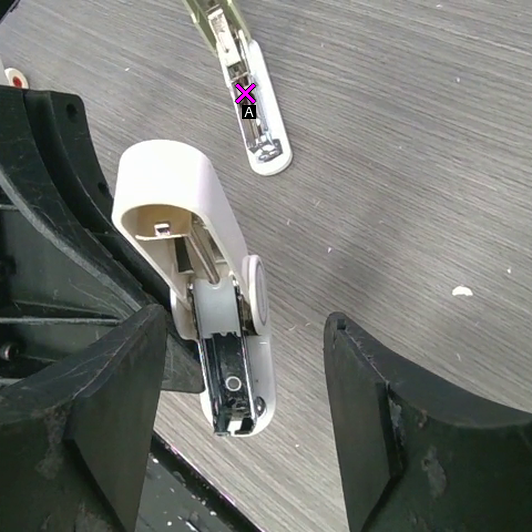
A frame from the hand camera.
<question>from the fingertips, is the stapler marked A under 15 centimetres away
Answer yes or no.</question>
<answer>no</answer>
